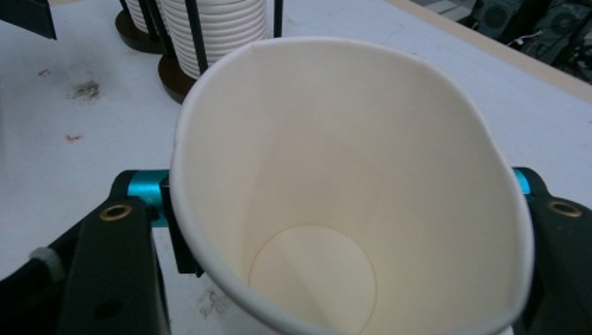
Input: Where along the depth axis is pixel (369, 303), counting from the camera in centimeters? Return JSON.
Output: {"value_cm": 11.6}
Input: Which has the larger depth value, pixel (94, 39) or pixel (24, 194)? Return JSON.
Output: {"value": "pixel (94, 39)"}
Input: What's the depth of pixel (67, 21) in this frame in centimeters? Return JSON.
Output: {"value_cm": 31.6}
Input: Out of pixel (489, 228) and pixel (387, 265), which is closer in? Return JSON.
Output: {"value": "pixel (489, 228)"}
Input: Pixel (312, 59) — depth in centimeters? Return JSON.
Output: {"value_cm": 9.1}
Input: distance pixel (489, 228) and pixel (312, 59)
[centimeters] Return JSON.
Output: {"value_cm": 6.5}
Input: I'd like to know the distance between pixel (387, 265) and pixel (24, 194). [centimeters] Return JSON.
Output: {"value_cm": 21.2}
